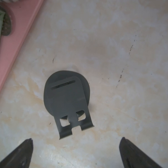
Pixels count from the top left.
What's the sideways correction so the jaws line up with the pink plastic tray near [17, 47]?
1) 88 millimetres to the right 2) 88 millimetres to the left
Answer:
2
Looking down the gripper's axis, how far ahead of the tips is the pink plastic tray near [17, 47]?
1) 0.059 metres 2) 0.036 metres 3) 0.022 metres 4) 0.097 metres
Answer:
4
